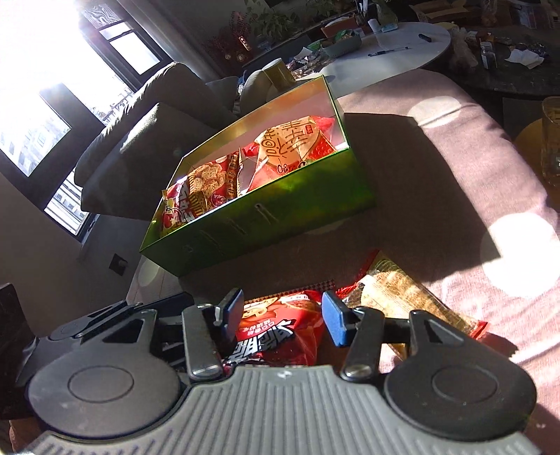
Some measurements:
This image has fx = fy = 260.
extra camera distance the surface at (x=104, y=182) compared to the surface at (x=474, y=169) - 0.449 m
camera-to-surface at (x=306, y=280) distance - 0.220 m
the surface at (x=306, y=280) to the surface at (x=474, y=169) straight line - 0.181 m
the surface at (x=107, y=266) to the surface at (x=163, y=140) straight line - 0.827 m
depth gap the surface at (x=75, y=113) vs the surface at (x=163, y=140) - 0.476 m
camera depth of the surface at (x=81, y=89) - 1.105 m
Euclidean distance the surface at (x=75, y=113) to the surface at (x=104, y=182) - 0.939 m
